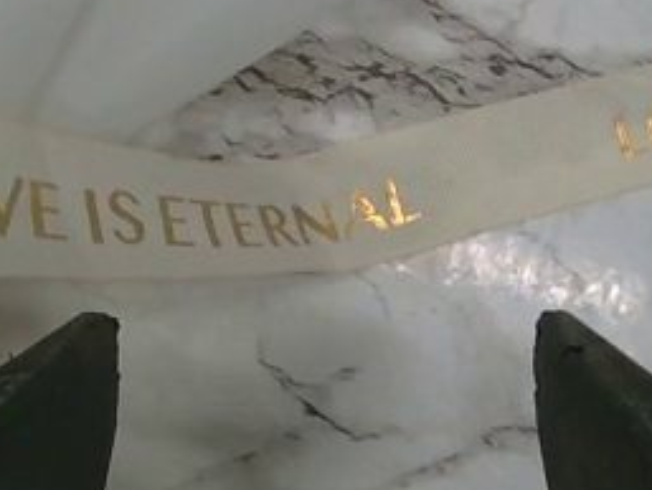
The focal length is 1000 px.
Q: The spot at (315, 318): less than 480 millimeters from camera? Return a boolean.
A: True
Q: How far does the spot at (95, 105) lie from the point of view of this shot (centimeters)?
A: 17.8 centimeters.
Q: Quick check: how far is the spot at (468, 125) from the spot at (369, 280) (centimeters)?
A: 3.9 centimeters.
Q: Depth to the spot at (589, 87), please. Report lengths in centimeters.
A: 21.2 centimeters.
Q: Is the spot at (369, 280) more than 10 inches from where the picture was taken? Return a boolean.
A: False
